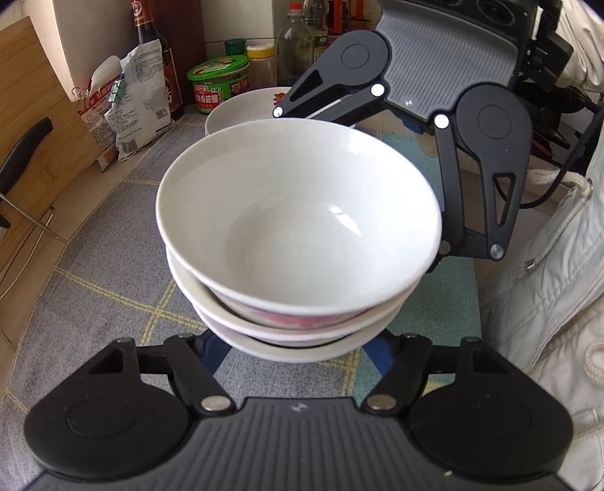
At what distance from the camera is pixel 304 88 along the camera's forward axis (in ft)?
0.511

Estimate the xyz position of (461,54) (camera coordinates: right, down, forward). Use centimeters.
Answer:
(8.3, -10.2, 10.0)

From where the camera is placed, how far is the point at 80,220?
27.2cm

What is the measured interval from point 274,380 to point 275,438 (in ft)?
0.462

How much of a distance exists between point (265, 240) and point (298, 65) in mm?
448

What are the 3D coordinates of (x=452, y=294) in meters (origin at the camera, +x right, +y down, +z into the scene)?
(0.132, 0.036, 0.216)

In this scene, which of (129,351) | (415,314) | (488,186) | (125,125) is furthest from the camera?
(125,125)

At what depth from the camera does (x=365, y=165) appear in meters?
0.133

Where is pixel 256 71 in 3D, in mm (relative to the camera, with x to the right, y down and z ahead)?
(-75, -317, 415)

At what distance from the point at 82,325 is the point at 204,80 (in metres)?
0.377

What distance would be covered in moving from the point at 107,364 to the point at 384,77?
0.587 ft

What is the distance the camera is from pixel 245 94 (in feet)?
1.141

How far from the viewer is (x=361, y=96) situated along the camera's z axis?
136 millimetres

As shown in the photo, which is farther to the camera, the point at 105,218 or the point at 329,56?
the point at 105,218

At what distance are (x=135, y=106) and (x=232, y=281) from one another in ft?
1.199

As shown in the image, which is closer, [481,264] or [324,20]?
[481,264]

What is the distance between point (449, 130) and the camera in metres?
0.114

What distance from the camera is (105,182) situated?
12.55 inches

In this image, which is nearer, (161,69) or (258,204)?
(258,204)

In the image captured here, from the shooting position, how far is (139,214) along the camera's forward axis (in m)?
0.274

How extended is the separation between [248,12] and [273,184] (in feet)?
1.550

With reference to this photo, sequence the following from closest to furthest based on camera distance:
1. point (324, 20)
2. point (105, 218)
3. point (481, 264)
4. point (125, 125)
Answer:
point (481, 264), point (105, 218), point (125, 125), point (324, 20)

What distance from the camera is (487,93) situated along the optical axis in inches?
3.88
